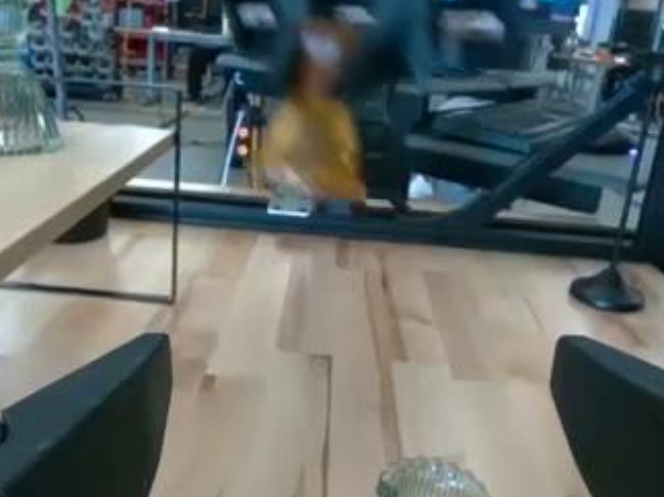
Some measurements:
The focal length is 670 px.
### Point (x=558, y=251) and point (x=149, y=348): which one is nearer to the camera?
point (x=149, y=348)

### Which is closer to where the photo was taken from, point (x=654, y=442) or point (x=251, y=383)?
point (x=654, y=442)

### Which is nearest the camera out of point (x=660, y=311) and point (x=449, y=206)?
point (x=660, y=311)

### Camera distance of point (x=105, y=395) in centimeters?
8.0

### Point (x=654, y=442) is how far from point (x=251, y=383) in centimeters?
37.6

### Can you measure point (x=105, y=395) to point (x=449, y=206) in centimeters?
73.4

